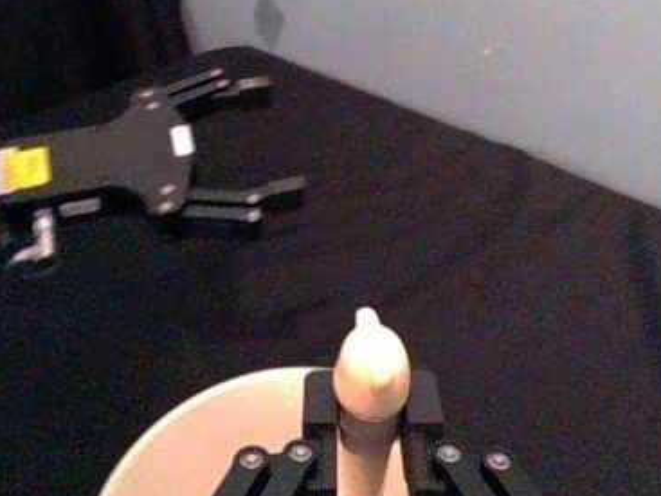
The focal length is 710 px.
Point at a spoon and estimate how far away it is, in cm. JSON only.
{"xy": [371, 379], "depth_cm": 14.0}
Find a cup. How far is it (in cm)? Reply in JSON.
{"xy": [146, 493], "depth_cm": 27.5}
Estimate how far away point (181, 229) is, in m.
0.35
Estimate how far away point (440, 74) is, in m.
0.62
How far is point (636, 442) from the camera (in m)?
0.33
